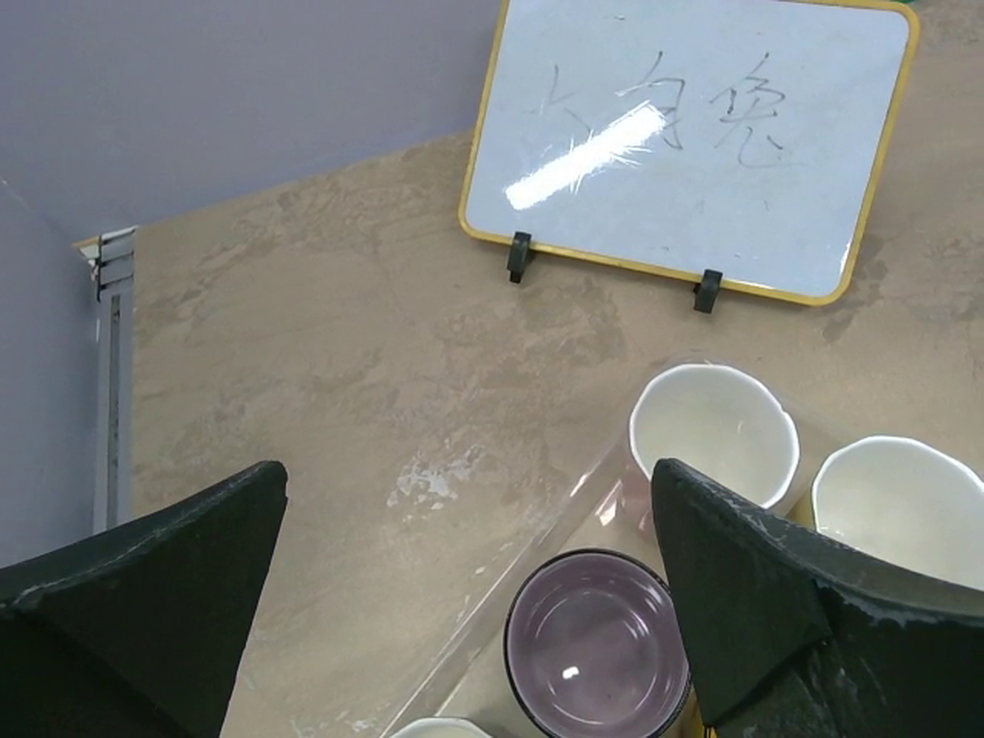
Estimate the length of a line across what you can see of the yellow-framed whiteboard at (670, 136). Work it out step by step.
True span ≈ 29.8 cm
Endpoints: (481, 107), (880, 170)
Span in the image = √((880 - 481)² + (170 - 107)²) = 404 px
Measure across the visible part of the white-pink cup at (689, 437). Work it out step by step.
True span ≈ 8.1 cm
Endpoints: (630, 437), (797, 439)
Span in the image = √((797 - 630)² + (439 - 437)²) = 167 px
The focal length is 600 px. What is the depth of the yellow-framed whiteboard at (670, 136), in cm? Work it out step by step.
Distance from the camera = focal length × true span / span in the image = 600 × 29.8 / 404 = 44.3 cm
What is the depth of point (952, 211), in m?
0.486
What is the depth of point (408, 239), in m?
0.532
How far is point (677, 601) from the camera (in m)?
0.130
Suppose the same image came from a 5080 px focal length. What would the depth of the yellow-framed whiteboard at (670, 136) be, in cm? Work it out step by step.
Distance from the camera = focal length × true span / span in the image = 5080 × 29.8 / 404 = 374.7 cm
